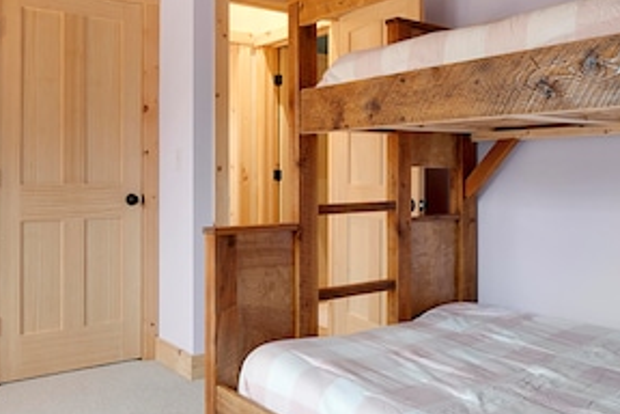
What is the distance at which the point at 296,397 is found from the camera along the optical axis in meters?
1.86

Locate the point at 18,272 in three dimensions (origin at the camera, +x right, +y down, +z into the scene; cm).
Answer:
(-154, 34, 327)

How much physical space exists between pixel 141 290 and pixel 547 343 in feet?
7.64

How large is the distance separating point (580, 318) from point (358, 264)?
1.38 metres

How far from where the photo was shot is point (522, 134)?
261 cm

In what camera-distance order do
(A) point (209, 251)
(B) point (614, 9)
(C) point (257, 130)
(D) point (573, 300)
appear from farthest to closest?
(C) point (257, 130), (D) point (573, 300), (A) point (209, 251), (B) point (614, 9)

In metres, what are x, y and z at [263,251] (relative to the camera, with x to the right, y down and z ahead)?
(-0.17, 0.16, 2.32)

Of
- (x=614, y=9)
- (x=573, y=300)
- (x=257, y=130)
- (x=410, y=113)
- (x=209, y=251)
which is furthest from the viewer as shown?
(x=257, y=130)

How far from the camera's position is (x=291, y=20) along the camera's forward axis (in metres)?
2.37

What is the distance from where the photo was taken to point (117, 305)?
3.57 metres

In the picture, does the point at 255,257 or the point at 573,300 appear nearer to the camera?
the point at 255,257

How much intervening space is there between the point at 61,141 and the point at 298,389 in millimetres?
2212

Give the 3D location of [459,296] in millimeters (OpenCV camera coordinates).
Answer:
(721, 422, 2947)

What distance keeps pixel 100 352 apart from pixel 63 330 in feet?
0.82

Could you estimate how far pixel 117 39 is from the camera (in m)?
3.50

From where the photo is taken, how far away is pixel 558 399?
66.1 inches

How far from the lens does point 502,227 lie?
2951 mm

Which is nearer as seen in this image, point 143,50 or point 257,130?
point 143,50

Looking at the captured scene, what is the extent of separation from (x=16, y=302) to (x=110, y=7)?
172cm

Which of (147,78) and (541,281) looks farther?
(147,78)

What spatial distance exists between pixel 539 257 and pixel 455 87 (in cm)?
143

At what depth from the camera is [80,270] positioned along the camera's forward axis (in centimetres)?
345

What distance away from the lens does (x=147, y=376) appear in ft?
11.0
